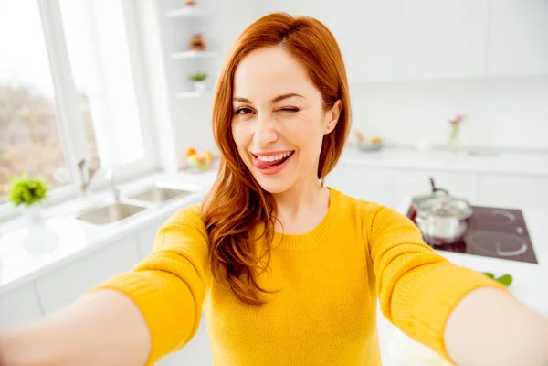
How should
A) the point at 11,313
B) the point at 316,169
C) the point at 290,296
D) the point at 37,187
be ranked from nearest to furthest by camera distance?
1. the point at 290,296
2. the point at 316,169
3. the point at 11,313
4. the point at 37,187

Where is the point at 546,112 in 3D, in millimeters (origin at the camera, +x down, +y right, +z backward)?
(-528, 2035, -2775)

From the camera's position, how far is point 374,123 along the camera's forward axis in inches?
133

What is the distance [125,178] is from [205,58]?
115 centimetres

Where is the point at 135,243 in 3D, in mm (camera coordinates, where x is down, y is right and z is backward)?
(314, -715, -1921)

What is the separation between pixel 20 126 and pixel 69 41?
0.64m

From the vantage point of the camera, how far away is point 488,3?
2.45 m

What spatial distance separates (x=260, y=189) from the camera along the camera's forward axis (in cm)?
85

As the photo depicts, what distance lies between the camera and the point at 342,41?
295 centimetres

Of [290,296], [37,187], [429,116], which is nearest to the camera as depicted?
[290,296]

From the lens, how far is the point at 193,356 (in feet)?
6.70

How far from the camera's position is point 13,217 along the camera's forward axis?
83.1 inches

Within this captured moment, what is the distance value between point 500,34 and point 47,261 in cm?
293

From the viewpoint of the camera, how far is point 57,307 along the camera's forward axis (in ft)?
5.23

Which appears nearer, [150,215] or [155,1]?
[150,215]

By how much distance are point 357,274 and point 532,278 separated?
777mm

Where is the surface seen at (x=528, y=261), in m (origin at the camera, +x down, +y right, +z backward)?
(0.28, 0.91, -1.33)

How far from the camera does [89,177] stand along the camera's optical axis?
227cm

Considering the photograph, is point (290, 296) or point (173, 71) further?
point (173, 71)

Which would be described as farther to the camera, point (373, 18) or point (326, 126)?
point (373, 18)

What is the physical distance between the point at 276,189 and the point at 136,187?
208 centimetres

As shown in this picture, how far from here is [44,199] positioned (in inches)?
76.2

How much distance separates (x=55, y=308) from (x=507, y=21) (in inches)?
120
